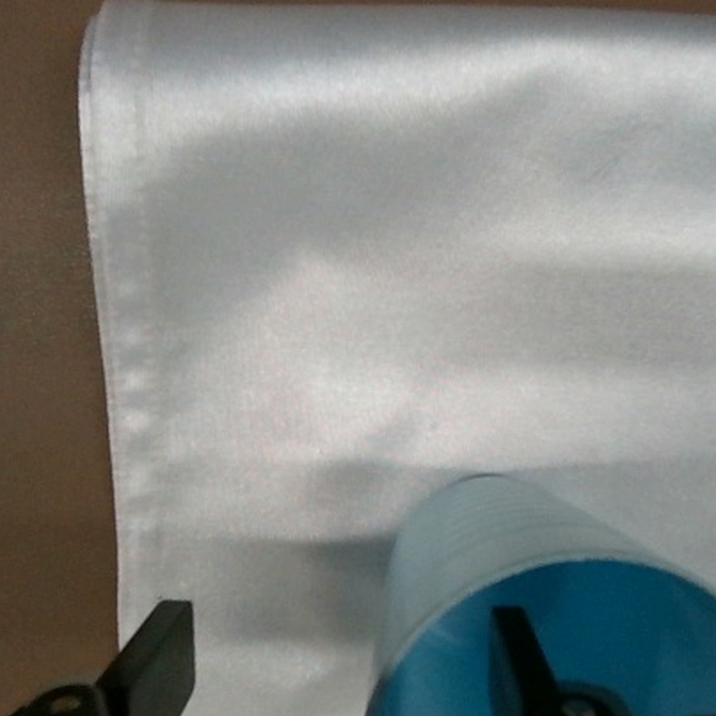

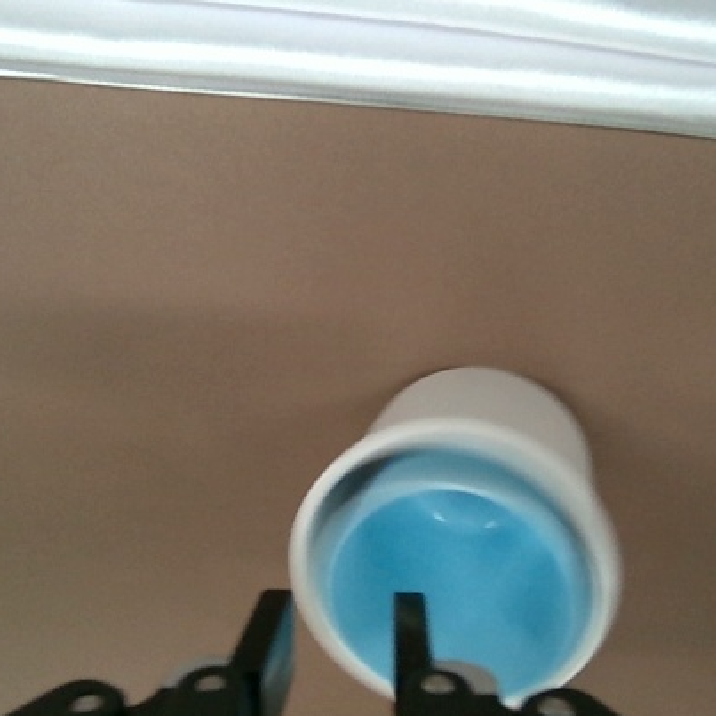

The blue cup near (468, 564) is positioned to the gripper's right.
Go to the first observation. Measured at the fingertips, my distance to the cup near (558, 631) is 2.6 in.
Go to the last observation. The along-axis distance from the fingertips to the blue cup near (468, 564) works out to 2.0 in.
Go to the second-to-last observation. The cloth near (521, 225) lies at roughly 7.2 in from the camera.
